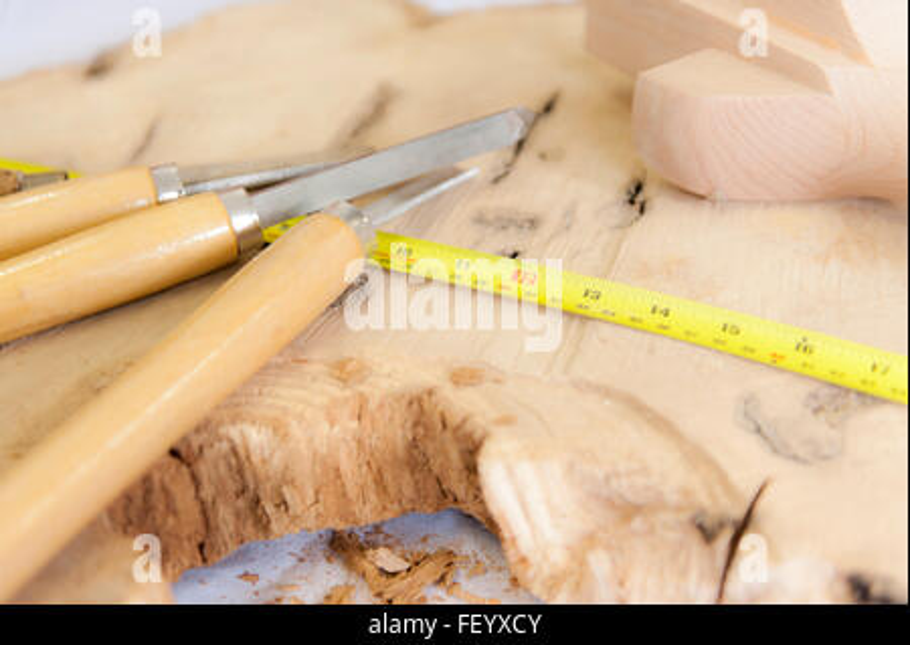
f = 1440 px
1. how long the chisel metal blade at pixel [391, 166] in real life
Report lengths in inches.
4.2 inches
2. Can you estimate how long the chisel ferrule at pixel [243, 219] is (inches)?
0.8 inches
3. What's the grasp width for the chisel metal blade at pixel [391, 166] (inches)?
0.5 inches
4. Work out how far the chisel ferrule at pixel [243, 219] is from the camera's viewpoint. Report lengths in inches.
19.5 inches
